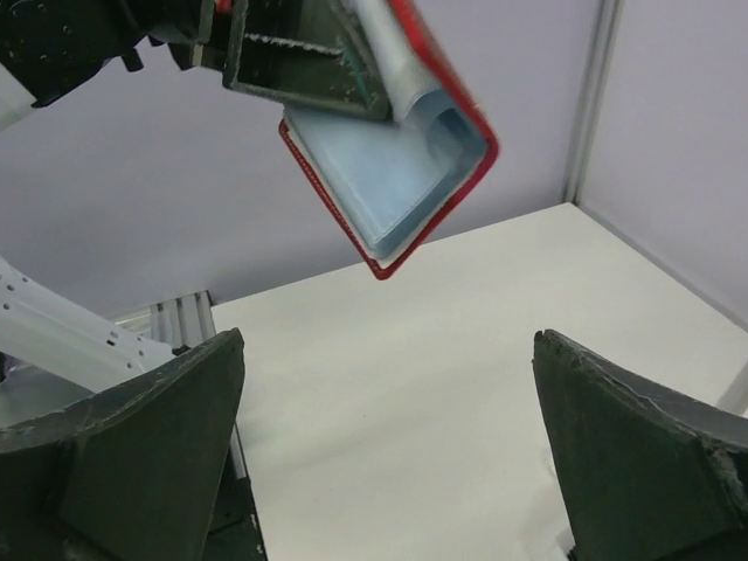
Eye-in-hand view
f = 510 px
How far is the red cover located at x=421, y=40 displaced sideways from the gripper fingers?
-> 11 mm to the right
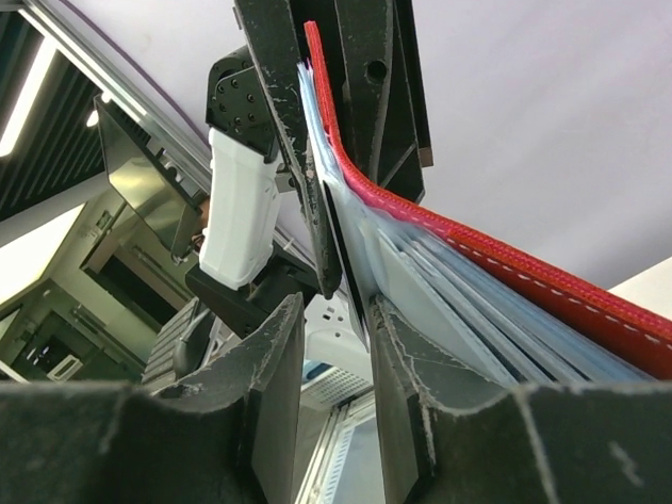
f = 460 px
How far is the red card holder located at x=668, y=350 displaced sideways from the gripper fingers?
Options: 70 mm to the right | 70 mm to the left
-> 70 mm to the right
